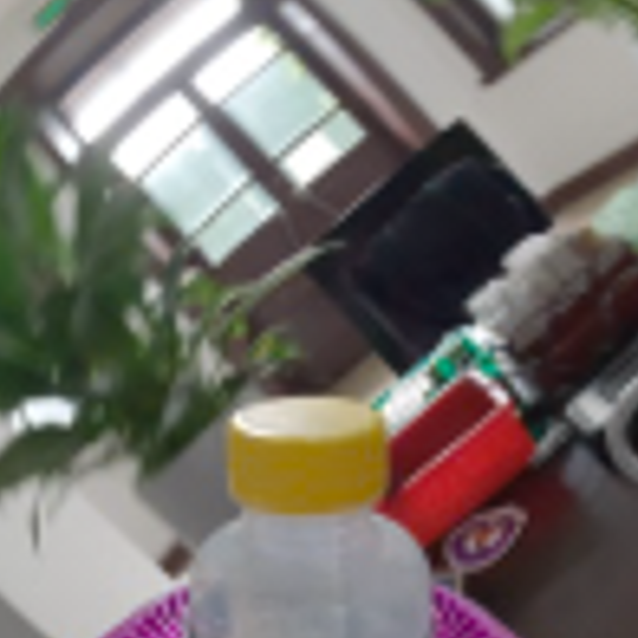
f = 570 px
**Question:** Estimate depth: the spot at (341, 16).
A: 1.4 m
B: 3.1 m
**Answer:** B

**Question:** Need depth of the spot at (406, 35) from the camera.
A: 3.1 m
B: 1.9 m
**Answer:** A

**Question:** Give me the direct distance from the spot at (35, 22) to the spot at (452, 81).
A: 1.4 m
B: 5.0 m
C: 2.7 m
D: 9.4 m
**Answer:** C

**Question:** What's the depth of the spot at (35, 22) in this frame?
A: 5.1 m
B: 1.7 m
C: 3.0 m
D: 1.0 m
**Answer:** C

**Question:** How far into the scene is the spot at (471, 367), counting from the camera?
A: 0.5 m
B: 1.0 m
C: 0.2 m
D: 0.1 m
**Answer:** A

